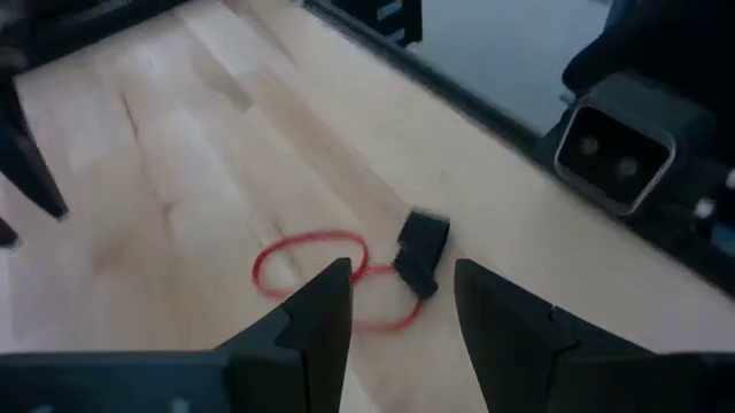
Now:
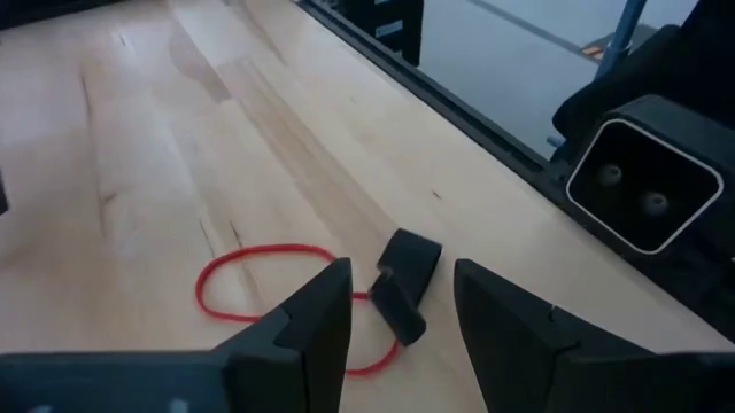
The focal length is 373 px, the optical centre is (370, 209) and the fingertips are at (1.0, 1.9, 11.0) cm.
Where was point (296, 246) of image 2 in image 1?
[327, 231]
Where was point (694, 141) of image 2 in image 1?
[650, 117]
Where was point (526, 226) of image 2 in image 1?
[524, 195]
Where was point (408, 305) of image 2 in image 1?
[424, 272]
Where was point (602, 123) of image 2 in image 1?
[577, 105]
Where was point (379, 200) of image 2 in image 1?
[394, 185]
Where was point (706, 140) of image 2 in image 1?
[661, 115]
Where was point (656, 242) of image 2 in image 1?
[629, 204]
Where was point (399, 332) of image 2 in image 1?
[420, 294]
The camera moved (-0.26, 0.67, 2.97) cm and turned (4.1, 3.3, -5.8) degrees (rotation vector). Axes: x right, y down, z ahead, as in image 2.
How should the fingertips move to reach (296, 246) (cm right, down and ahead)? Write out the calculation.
In image 1: (327, 231)
Lens distortion: small
Corrected for the turn = (327, 231) rotated by (-4.1, -3.3, 5.8) degrees = (301, 253)
Shift in y = 253 − 246 = 7 px, too small to triangulate
Depth ≈ 16.4 cm
Right of the camera = (x − centre x) × depth / focal length = (296 − 370) × 16.4 / 373 = -3.3 cm
Down from the camera = (y − centre y) × depth / focal length = (246 − 209) × 16.4 / 373 = 1.6 cm
Offset = (right, down, depth) − fingertips = (-3.3, 1.6, 16.4) − (1.0, 1.9, 11.0) = (-4.3, -0.3, 5.4) cm
Between the fingers? no
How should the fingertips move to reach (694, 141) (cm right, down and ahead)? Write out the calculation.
In image 1: (650, 117)
Lens distortion: small
Corrected for the turn = (650, 117) rotated by (-4.1, -3.3, 5.8) degrees = (621, 174)
Shift in x = 621 − 694 = -73 px
Pixels from centre = 621 − 370 = 251 px
Depth = (focal length × move right − pixels from centre × move ahead) / shift = (373 × (-0.26) − 251 × 2.97) / (-73) = (-96.98 − 745.47) / (-73) = -842.45 / (-73) = 11.5 cm
Right of the camera = (x − centre x) × depth / focal length = (694 − 370) × 11.5 / 373 = 10.0 cm
Down from the camera = (y − centre y) × depth / focal length = (141 − 209) × 11.5 / 373 = -2.1 cm
Offset = (right, down, depth) − fingertips = (10.0, -2.1, 11.5) − (1.0, 1.9, 11.0) = (9.0, -4.0, 0.5) cm
Between the fingers? no
